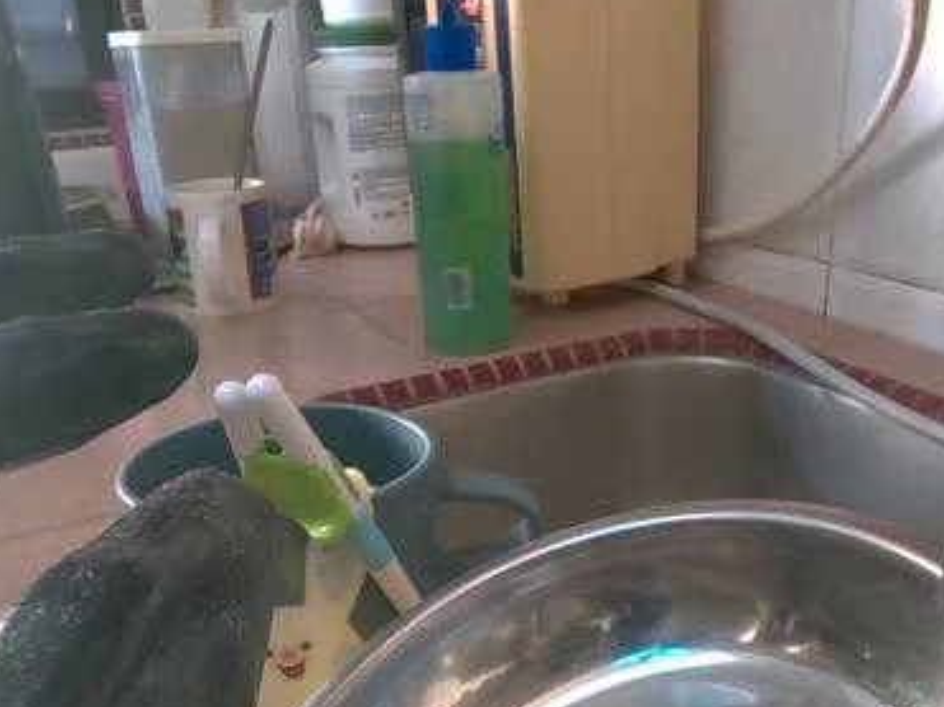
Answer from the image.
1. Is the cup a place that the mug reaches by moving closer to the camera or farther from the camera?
Farther.
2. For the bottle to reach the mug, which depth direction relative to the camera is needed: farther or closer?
Closer.
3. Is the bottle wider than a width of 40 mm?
Yes.
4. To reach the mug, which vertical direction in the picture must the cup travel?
Down.
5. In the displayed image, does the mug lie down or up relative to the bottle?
Down.
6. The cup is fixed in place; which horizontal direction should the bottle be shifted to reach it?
Left.
